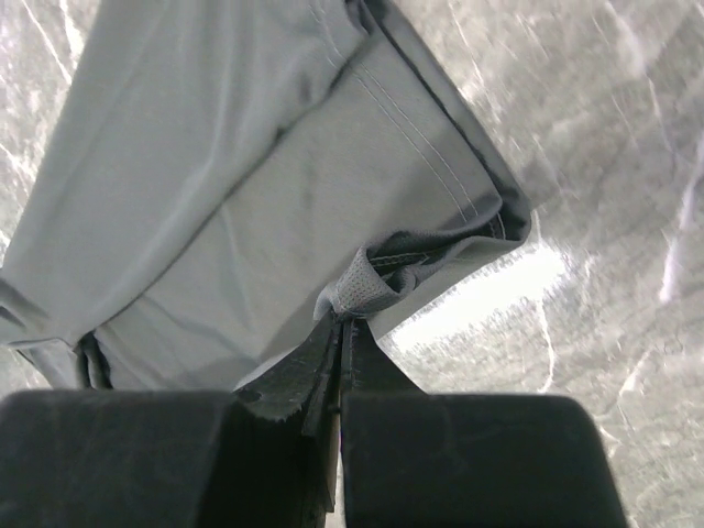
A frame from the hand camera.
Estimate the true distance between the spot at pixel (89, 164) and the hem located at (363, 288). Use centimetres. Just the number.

26.9

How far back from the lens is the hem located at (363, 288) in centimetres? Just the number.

13.3

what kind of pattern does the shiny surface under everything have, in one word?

marbled

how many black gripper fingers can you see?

two fingers

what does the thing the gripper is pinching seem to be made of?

it seems to be made of soft grey fabric.

